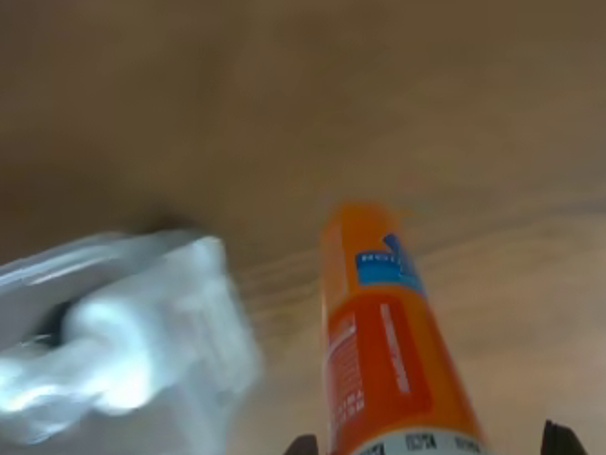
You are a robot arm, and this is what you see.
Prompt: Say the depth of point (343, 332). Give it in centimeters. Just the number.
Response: 11.9

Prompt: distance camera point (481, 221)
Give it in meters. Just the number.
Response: 0.324

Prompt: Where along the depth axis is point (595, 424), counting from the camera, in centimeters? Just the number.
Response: 32.6

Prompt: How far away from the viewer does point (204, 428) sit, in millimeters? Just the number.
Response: 309

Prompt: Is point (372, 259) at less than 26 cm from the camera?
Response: yep

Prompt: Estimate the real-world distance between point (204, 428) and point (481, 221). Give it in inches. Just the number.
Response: 7.3

